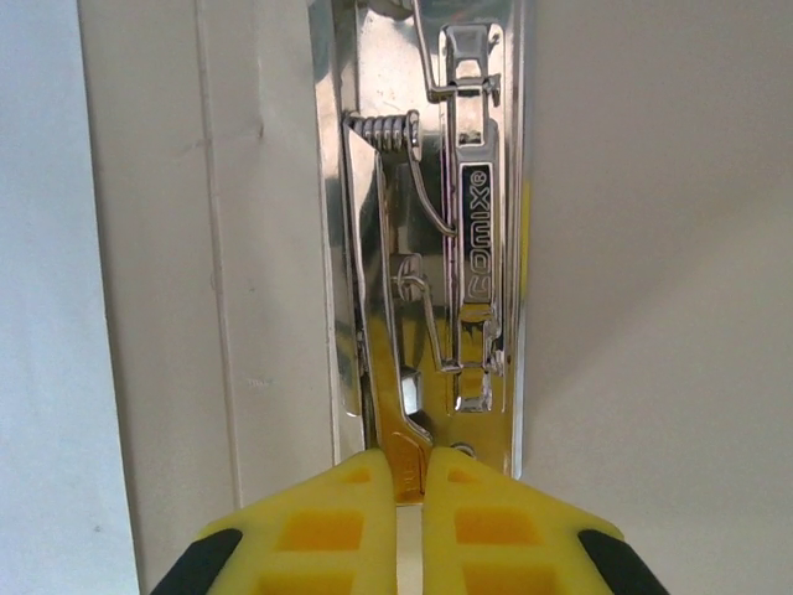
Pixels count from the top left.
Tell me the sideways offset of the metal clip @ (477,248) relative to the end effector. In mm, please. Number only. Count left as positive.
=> -12
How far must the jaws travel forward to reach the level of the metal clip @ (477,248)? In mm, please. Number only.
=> 13
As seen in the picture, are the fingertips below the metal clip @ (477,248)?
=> yes
